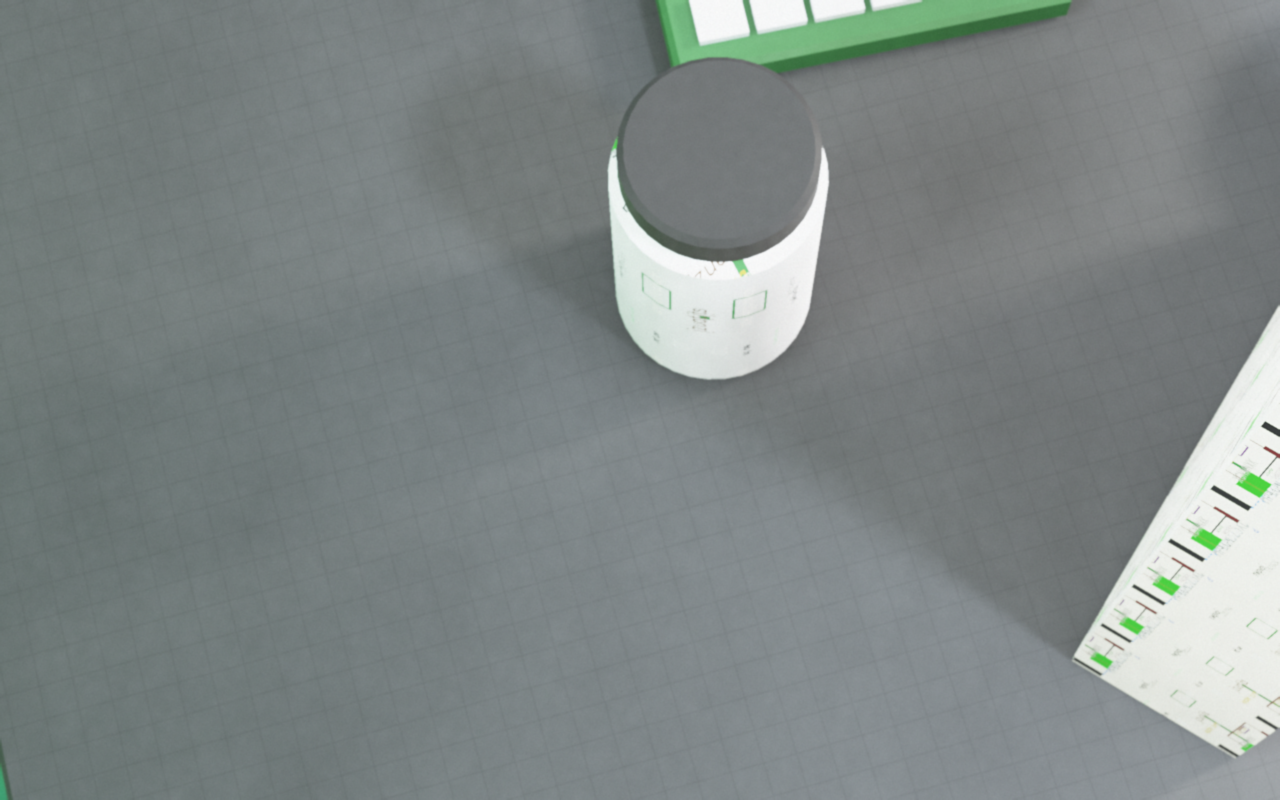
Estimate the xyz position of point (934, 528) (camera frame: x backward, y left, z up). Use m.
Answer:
(-0.765, -0.091, -0.040)

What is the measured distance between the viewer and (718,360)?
0.76m

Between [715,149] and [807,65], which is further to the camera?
[807,65]

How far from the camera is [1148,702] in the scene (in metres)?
0.74

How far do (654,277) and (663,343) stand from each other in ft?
0.18

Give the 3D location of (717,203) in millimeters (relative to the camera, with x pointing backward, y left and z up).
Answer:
(-671, -21, 53)

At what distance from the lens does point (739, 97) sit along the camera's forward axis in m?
0.68

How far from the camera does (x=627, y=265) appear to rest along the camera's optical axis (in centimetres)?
71.7

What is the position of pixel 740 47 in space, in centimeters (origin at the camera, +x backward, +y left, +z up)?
(-79.8, -3.2, 11.3)

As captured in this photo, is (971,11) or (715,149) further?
(971,11)

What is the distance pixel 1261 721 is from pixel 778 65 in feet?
0.85

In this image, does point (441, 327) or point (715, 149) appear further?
point (441, 327)

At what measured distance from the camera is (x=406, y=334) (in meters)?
0.79

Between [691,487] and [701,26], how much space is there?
14.9cm

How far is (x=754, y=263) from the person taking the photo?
2.247 feet

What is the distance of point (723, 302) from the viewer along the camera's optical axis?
2.311 feet

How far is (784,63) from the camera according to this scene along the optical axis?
802 mm

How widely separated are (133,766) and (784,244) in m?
0.25

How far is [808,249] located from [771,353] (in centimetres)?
7.1

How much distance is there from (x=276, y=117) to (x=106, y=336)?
0.296 feet

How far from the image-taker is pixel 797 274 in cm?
71.3
